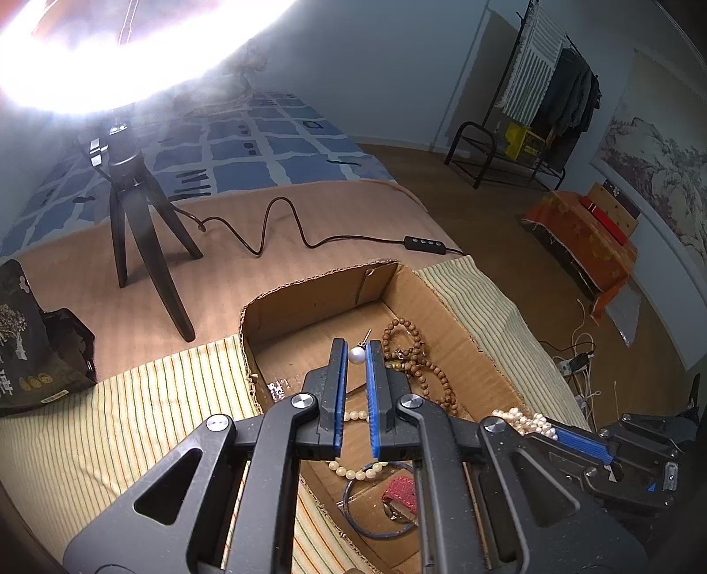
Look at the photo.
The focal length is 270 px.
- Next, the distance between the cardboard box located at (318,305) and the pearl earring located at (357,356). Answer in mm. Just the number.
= 141
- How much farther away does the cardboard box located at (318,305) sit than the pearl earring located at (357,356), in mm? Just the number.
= 137
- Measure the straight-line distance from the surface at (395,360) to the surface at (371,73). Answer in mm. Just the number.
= 1632
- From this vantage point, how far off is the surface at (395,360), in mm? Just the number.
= 250
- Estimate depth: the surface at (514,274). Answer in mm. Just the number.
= 1033
